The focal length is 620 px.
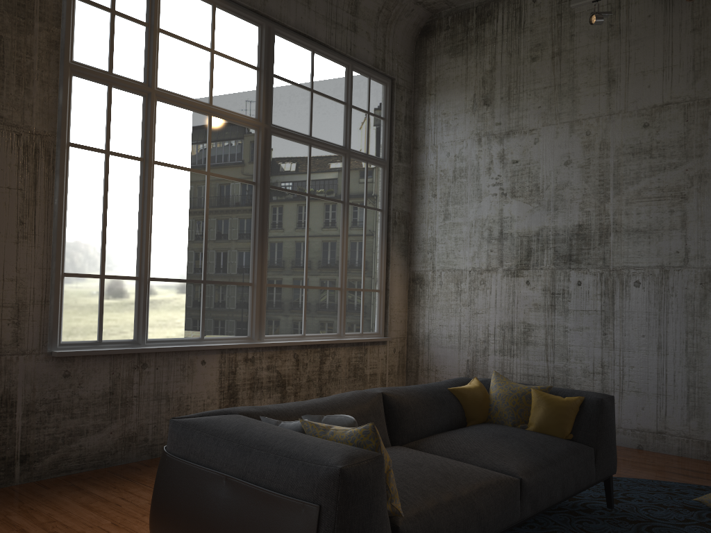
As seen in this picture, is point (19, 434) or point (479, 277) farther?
point (479, 277)

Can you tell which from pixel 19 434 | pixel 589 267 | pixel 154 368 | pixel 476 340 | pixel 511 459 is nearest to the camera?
pixel 511 459

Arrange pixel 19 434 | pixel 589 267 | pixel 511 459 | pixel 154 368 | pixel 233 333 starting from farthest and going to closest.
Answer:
pixel 589 267 > pixel 233 333 > pixel 154 368 > pixel 19 434 > pixel 511 459

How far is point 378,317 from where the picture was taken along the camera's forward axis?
25.9ft

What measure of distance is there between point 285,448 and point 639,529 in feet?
8.96

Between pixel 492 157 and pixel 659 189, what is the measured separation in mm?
1984

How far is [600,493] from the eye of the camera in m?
4.75

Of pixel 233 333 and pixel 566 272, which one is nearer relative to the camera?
pixel 233 333

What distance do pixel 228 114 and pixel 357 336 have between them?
3026 mm

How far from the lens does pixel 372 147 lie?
7.78 m

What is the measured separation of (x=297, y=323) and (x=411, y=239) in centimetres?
226

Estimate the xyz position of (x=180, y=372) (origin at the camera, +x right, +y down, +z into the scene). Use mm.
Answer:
(-1591, 781, 5585)

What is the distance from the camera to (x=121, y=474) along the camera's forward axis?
16.0 feet

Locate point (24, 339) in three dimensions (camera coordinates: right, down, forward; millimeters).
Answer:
(-2457, 391, 4570)

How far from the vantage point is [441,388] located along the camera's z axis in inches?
175

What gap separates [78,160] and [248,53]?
7.25 ft

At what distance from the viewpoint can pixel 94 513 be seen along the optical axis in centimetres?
400

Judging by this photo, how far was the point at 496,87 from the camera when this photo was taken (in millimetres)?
7517

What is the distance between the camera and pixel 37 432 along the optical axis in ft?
15.2

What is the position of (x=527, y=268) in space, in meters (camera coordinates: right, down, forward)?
(2.00, -0.20, 7.16)

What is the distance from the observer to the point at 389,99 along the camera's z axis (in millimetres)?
7987

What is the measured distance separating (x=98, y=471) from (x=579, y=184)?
556 centimetres

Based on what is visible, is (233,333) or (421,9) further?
(421,9)
